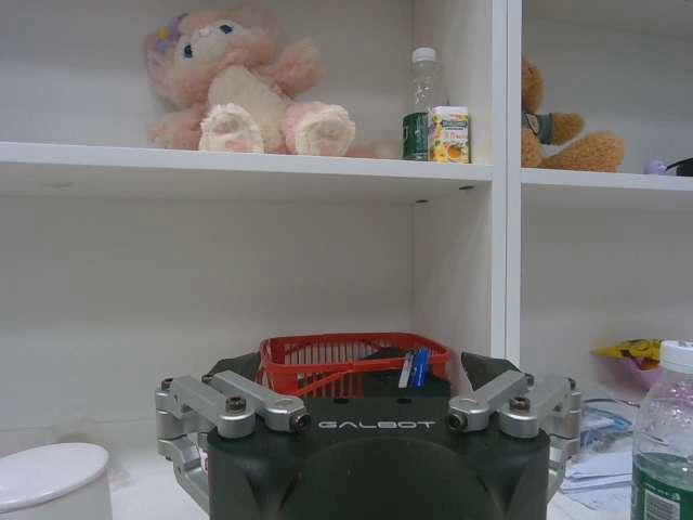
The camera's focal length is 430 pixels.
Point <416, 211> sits six hundred ninety-three millimetres from the camera.
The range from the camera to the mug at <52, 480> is two hundred seventy-seven millimetres.
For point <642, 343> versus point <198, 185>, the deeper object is point <642, 343>.
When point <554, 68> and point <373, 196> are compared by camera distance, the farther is point <554, 68>.
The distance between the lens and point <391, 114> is six hundred ninety-eight millimetres.
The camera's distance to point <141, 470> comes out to four hundred seventy-one millimetres.
